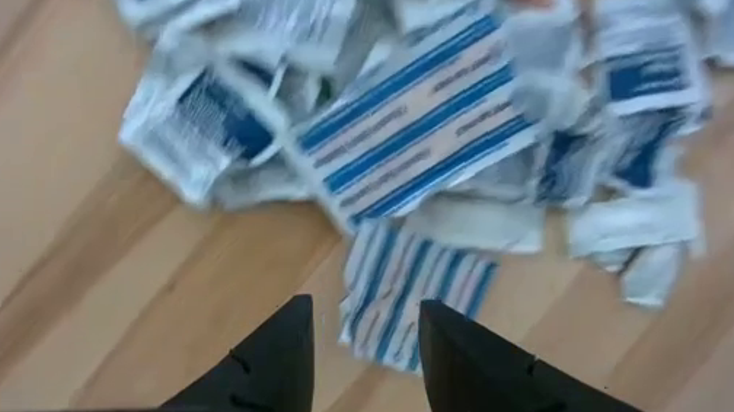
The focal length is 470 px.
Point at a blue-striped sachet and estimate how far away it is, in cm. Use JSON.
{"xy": [409, 286], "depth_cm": 21.3}
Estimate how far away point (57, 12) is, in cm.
17.9
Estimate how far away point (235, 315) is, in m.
0.205
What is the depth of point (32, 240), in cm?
18.9
